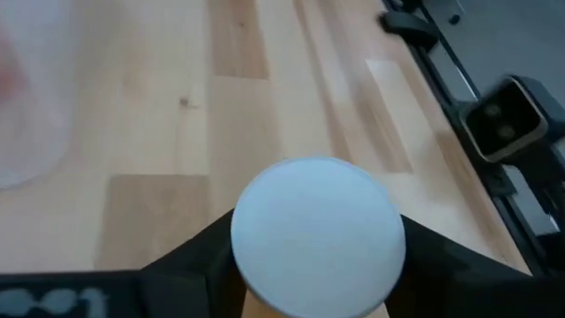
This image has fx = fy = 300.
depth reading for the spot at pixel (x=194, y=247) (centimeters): 7.1
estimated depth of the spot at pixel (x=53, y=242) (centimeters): 12.6
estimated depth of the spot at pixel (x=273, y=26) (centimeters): 25.4
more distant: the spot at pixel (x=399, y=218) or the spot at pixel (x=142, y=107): spot at pixel (x=142, y=107)
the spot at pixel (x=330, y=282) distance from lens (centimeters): 7.2
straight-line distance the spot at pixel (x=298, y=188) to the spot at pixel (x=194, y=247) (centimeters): 3.1
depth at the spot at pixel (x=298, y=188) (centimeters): 8.4
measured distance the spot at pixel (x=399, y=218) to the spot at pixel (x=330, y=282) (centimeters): 2.6
